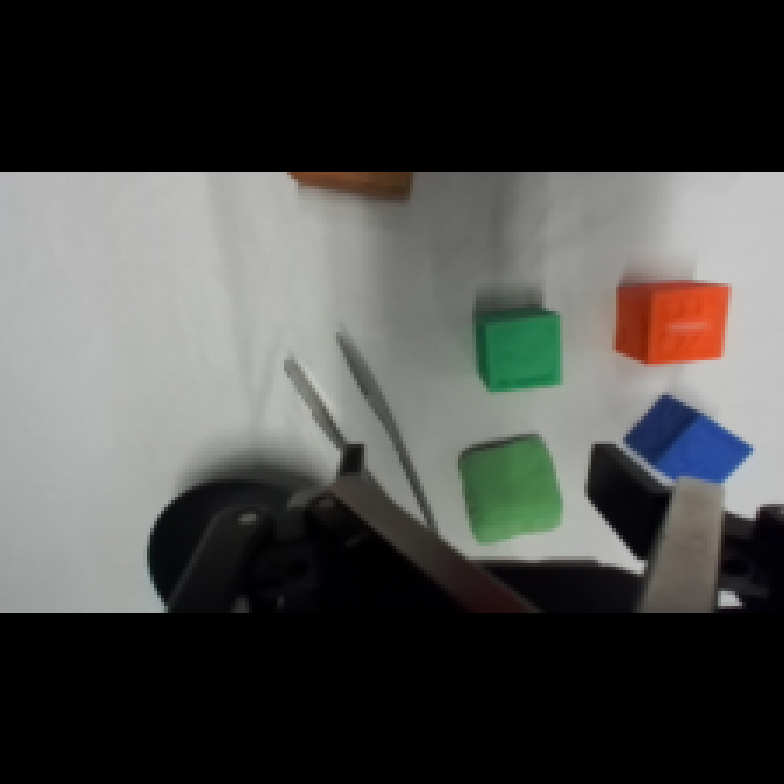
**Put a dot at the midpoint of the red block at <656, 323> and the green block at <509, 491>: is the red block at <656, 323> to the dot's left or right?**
Right

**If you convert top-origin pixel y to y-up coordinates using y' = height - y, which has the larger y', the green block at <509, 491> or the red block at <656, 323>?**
The red block

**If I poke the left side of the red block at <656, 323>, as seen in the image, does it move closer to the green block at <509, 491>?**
No

